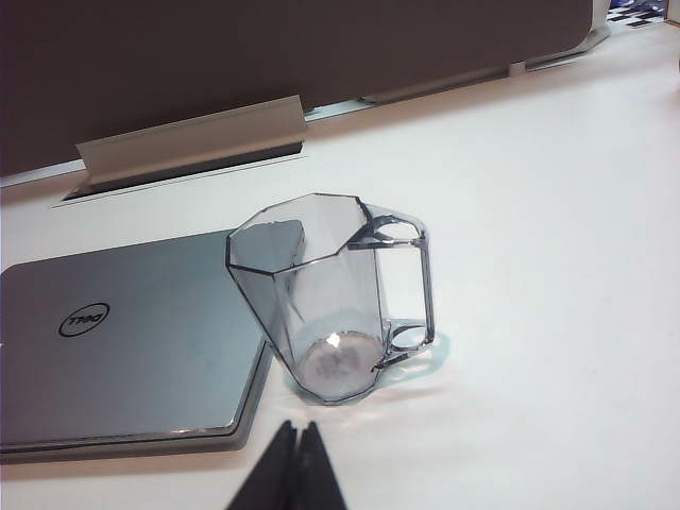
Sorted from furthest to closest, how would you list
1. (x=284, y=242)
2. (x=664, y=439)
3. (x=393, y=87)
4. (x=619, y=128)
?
(x=393, y=87) → (x=619, y=128) → (x=284, y=242) → (x=664, y=439)

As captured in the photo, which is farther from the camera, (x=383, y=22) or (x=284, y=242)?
(x=383, y=22)

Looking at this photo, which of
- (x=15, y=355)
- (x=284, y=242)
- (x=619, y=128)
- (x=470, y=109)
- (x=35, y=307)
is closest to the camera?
(x=284, y=242)

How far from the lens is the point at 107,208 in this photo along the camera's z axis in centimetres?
65.3

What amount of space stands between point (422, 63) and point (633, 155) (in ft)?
1.174

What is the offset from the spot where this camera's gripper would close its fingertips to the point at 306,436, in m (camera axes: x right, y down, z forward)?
(-0.012, 0.061, 0.165)

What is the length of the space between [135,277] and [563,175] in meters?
0.395

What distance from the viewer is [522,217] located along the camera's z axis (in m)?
0.404

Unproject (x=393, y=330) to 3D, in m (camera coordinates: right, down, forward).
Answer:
(0.031, 0.051, 0.315)

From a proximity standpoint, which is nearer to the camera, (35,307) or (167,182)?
(35,307)

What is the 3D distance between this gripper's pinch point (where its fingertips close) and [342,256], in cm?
14.4

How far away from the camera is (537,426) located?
0.243m

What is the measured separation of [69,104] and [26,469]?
63.2 centimetres

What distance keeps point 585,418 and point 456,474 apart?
2.79 inches

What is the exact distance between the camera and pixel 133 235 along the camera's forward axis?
1.830ft

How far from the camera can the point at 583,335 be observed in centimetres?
28.5

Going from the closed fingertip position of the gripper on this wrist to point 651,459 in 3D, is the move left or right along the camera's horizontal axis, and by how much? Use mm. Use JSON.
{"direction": "right", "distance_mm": 146}

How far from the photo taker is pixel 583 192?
16.30 inches

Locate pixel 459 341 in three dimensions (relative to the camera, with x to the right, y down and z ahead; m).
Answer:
(0.071, 0.055, 0.303)

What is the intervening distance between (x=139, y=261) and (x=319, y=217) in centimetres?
23.7

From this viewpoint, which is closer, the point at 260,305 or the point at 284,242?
the point at 260,305

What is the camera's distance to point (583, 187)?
0.421 meters

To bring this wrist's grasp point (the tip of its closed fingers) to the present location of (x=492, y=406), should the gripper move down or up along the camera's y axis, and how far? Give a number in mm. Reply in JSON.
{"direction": "down", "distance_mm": 44}

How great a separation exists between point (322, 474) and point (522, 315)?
255mm

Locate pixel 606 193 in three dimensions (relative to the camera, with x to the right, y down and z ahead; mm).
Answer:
(216, -50, 404)

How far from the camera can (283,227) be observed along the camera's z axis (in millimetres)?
290

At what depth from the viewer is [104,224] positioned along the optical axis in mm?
607
